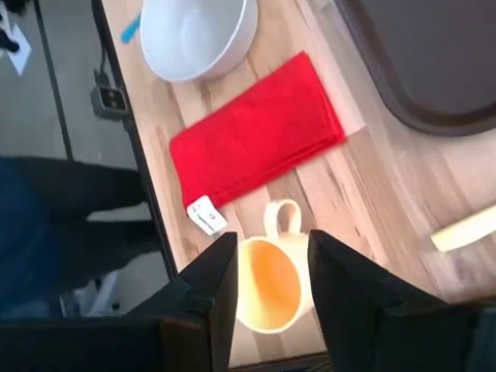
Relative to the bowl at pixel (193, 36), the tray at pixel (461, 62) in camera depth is closer.
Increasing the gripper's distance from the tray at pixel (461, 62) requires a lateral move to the left.
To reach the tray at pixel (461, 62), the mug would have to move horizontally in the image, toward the right.
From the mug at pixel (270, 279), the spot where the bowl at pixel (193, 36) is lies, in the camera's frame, 9.3 centimeters left, 29.9 centimeters up and 14.6 centimeters forward.
